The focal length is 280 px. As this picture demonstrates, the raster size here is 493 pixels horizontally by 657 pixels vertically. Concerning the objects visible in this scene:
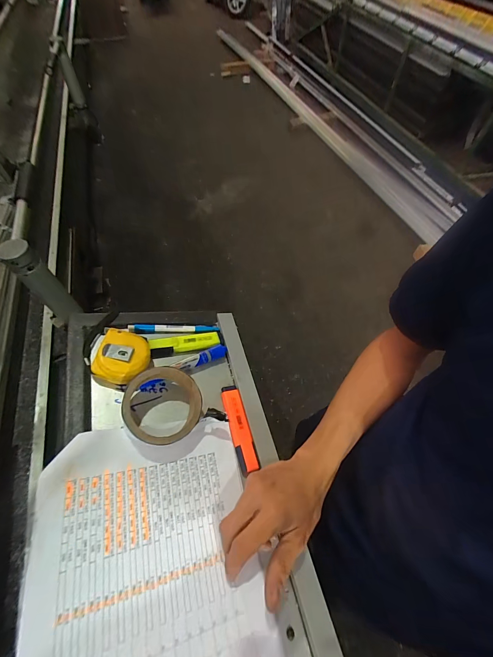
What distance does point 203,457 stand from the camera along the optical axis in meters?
0.35

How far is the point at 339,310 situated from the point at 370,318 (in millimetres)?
183

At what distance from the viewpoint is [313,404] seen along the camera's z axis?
4.451 ft

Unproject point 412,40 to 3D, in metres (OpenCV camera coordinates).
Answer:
(1.071, -1.865, 1.802)

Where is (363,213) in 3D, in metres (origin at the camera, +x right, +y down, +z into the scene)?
(0.742, -0.730, 1.772)

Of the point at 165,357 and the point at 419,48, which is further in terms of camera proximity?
the point at 419,48

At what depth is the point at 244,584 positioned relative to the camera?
11.41 inches

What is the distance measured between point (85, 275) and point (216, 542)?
5.190 ft

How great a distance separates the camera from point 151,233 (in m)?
1.88

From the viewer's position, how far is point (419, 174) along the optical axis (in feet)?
6.46

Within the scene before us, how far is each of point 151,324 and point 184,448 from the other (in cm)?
19.1

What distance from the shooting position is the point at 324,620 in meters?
0.29

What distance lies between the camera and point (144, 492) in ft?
1.01

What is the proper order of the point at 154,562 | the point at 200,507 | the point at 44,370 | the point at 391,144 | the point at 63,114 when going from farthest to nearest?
the point at 391,144 → the point at 63,114 → the point at 44,370 → the point at 200,507 → the point at 154,562

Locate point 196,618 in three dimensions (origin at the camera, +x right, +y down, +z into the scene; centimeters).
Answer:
(-4.8, 27.6, 26.5)

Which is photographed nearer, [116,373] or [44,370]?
[116,373]

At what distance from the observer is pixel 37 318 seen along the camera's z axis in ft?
2.98

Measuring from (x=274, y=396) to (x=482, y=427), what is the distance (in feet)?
3.82

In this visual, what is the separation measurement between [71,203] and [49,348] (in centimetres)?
104.3

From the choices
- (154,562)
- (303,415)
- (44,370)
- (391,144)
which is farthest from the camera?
(391,144)

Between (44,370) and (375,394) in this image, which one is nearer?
(375,394)

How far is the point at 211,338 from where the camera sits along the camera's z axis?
0.44 m

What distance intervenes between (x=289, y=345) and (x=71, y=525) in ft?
4.39
